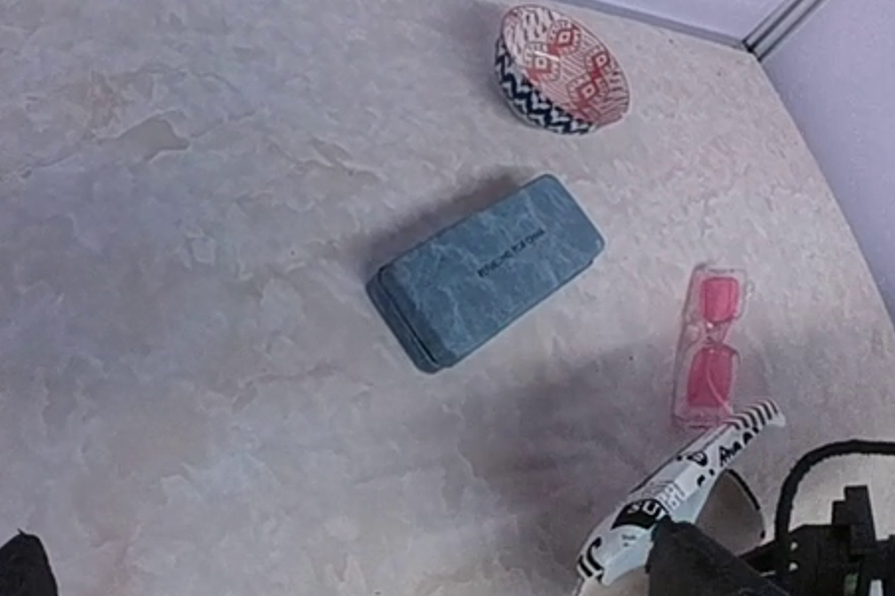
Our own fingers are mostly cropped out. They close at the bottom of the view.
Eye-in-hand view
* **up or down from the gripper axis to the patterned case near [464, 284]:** down
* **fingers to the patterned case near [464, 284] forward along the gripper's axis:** 10.7 inches
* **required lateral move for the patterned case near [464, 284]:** right
